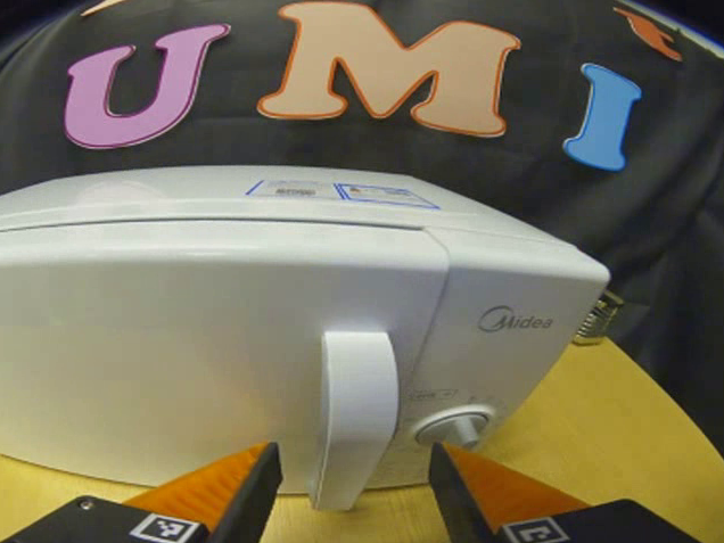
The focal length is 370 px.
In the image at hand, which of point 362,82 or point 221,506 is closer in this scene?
point 221,506

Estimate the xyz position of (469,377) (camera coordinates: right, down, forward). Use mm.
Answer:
(44, 48, 137)

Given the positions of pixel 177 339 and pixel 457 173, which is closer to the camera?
pixel 177 339

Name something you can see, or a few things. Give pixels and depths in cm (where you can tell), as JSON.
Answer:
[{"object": "round light-wood table", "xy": [609, 442], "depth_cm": 29.7}, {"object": "upright white door handle", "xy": [350, 419]}, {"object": "white box-shaped microwave oven", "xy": [177, 328], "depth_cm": 10.7}, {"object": "round silver dial", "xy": [452, 428], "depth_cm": 15.3}]

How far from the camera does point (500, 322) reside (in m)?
0.122

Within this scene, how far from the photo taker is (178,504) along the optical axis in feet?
0.237

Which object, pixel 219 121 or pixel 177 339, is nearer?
pixel 177 339

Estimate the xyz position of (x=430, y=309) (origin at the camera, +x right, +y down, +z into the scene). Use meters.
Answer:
(0.022, 0.013, 0.115)

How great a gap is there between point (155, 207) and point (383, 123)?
0.431 meters

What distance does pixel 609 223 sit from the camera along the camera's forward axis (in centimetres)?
55.8

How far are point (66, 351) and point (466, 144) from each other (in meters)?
0.552

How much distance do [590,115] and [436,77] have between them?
0.274m

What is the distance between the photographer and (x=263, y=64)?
0.422 m

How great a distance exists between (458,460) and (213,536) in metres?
0.088

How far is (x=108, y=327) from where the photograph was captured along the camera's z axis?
10.4 cm

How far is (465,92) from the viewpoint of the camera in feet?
1.537

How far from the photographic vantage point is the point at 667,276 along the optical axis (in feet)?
1.948

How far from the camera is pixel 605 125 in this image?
0.481 meters
